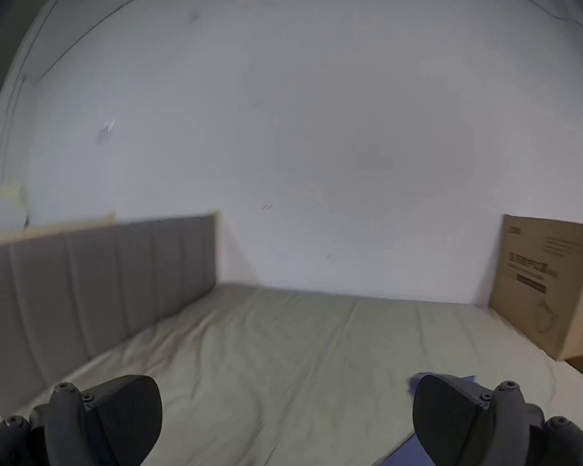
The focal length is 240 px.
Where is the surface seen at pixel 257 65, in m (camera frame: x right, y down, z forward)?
(-0.182, -0.937, 1.095)

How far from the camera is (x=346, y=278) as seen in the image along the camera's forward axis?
1108mm

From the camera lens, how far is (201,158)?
1.21 metres

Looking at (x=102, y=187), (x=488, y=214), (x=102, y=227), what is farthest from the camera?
(x=102, y=187)

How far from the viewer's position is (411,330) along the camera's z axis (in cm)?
72.9

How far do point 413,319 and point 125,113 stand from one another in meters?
2.16

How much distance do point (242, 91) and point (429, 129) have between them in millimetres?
971

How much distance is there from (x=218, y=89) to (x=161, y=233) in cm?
92.2

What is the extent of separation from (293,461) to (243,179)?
1145 mm

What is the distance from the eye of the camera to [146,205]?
4.284 feet

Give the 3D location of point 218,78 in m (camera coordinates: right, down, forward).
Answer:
(-0.416, -0.914, 1.149)

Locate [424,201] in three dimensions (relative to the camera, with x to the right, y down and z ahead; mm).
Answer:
(625, -163, 1001)

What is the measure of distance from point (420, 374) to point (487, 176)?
102.8 centimetres

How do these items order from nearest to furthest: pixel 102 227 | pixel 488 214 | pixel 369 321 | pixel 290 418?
pixel 290 418, pixel 102 227, pixel 369 321, pixel 488 214

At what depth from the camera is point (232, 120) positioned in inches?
45.44

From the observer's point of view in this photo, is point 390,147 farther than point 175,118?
No

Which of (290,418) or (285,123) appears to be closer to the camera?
(290,418)

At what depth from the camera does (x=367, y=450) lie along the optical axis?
27.2 centimetres

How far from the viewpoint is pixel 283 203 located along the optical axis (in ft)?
3.75

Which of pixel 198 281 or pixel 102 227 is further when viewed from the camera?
pixel 198 281

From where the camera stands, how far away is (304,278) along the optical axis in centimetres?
115.0

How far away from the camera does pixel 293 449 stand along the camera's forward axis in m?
0.28

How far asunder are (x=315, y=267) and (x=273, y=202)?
381mm
